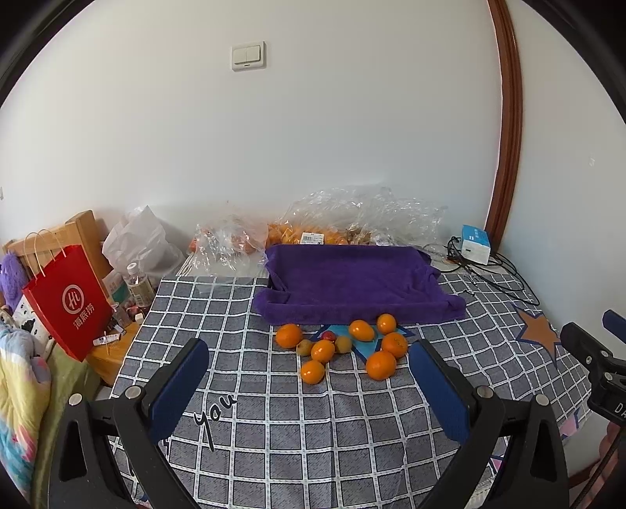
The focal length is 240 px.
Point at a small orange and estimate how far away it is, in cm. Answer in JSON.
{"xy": [312, 372], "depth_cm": 29.5}
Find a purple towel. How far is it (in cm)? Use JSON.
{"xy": [324, 283], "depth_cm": 47.7}
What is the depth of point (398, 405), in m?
0.265
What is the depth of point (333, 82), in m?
0.472
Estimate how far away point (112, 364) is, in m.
0.463
